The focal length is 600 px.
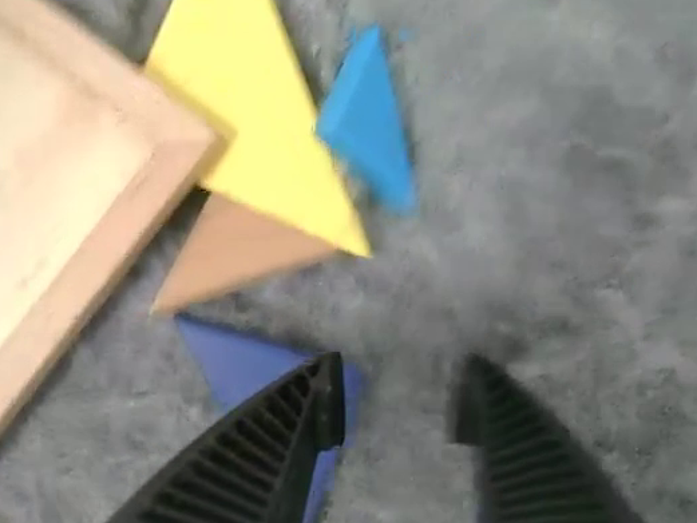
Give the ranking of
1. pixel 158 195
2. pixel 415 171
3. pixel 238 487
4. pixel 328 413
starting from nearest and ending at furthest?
pixel 238 487
pixel 328 413
pixel 158 195
pixel 415 171

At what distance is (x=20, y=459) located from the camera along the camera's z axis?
0.155 m

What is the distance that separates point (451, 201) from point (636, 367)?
72 mm

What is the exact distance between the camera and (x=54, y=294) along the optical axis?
0.145 meters

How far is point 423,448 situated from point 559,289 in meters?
0.059

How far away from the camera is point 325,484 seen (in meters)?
0.160

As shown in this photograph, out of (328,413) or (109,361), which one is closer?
(328,413)

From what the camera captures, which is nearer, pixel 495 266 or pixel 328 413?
pixel 328 413

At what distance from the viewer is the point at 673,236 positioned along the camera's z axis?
17.0cm

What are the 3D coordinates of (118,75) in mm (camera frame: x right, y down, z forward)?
(-56, -46, 154)

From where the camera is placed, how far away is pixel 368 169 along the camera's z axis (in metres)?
0.150

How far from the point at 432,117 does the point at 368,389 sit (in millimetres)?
77

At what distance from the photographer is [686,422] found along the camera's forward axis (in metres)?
0.169

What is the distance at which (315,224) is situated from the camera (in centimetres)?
15.4

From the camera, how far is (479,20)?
167 millimetres

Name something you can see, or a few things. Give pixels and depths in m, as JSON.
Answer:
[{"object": "dark-blue triangle", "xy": [237, 359], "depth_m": 0.152}, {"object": "tan triangle", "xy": [237, 257], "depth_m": 0.151}, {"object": "small light-blue triangle", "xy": [371, 117], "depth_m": 0.152}, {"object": "large yellow triangle", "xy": [250, 109], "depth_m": 0.155}]

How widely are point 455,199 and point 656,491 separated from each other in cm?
10.3

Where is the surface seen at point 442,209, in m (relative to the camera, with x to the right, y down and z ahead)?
(0.026, -0.015, 0.166)
